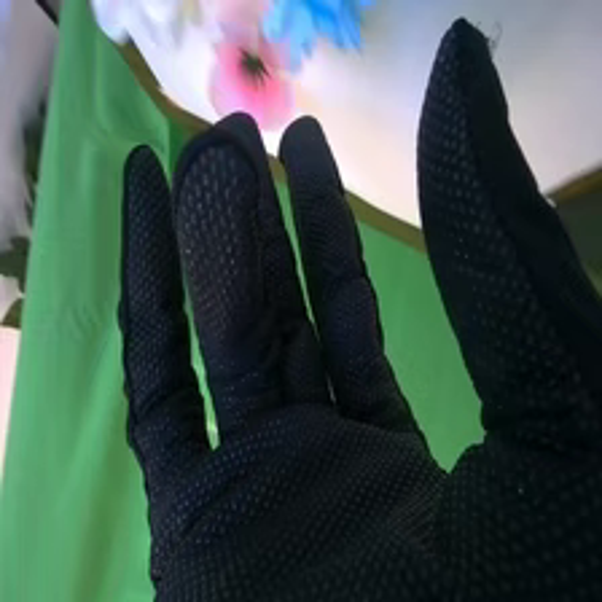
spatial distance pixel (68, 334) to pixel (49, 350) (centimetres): 5.5
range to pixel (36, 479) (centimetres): 71.4
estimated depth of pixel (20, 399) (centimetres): 71.8
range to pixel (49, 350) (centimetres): 70.3
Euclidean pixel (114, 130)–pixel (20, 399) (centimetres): 43.1
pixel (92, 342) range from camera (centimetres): 69.1
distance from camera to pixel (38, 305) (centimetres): 70.5
